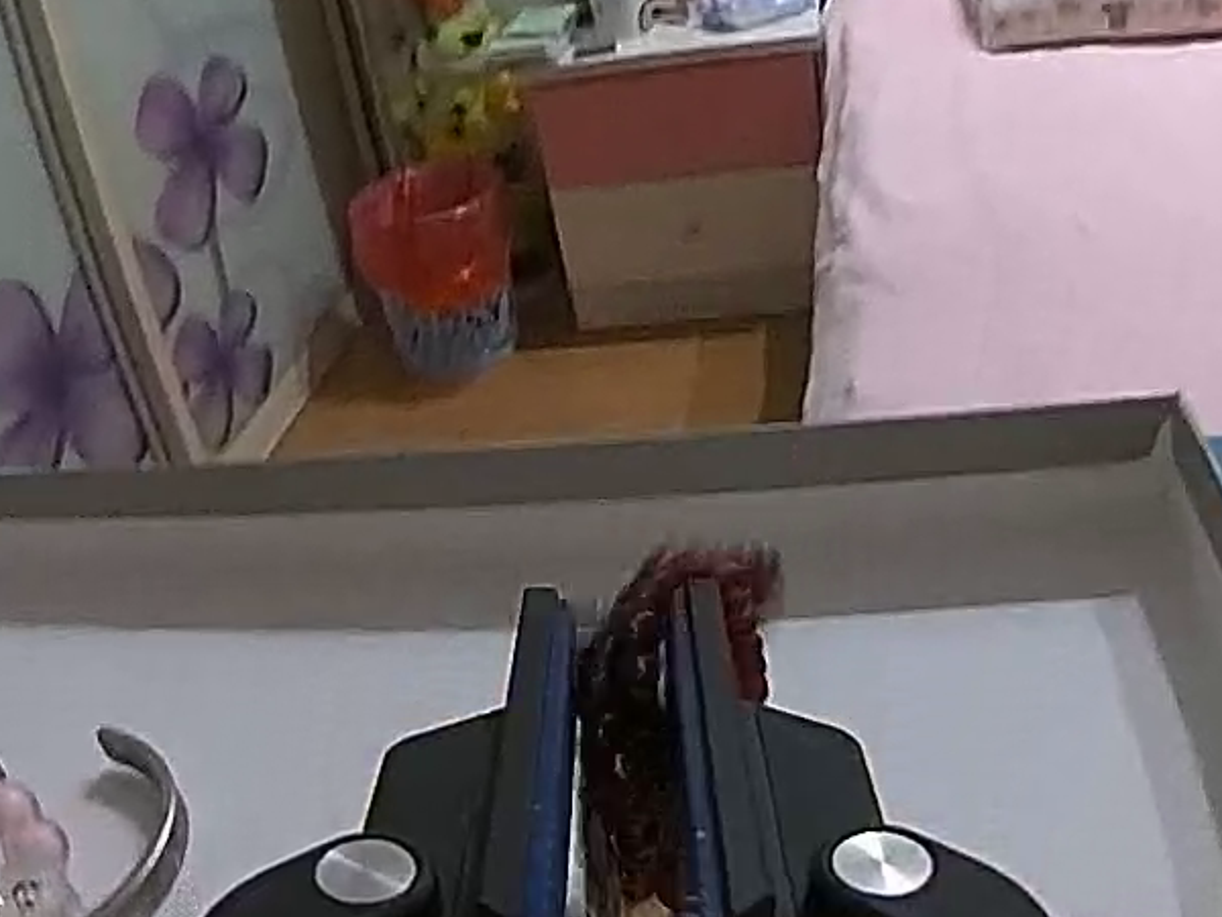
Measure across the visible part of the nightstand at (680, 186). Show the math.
Real span ~ 46.6 cm
Edge pixels: (667, 24), (692, 319)
Span in the image = sqrt((692 - 667)**2 + (319 - 24)**2) = 296 px
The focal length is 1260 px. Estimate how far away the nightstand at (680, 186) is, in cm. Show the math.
Distance from the camera = focal length * real span / span in the image = 1260 * 46.6 / 296 = 198.4 cm
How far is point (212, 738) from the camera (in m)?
0.250
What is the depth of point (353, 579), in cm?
28.4
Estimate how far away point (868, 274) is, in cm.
109.7
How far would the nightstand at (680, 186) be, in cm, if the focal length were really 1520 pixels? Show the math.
Distance from the camera = focal length * real span / span in the image = 1520 * 46.6 / 296 = 239.3 cm
